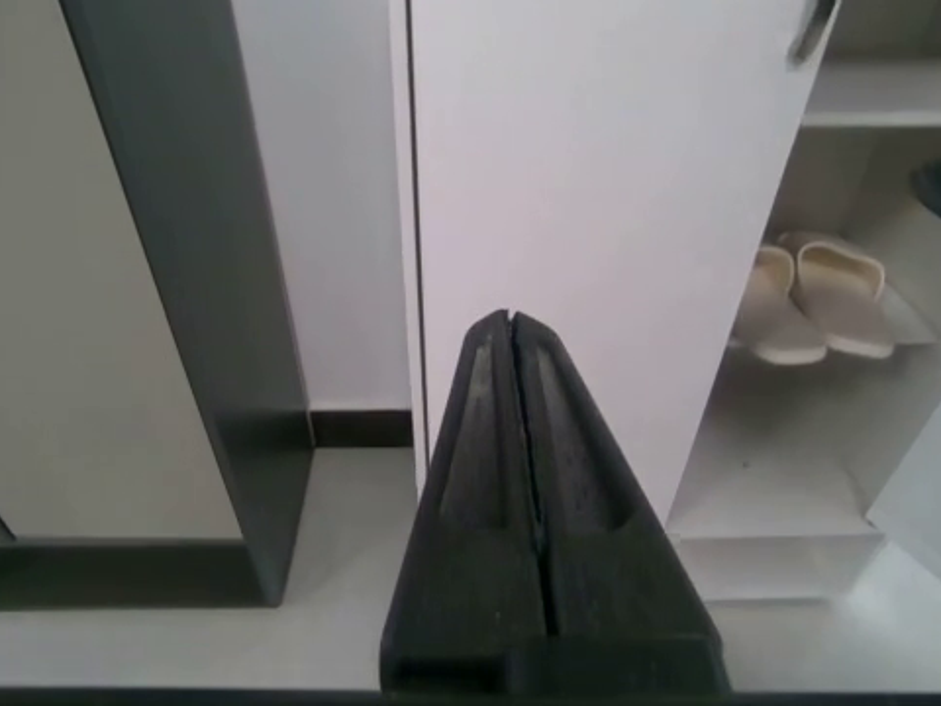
**Suppose you stand behind the camera facing the same way. Which shoulder, right or left, is the white slipper farther from?**
left

**In normalised coordinates running from -1 at the right edge to +1 at the left edge, is the white slipper's horizontal coordinate negative or positive?**
negative

**If the slim metal handle were pushed directly away from the centre of the photo, which way would it move in the image, left or right?**
right

**Towing the white slipper and the slim metal handle away from the lens together, is the white slipper the trailing one?**
no

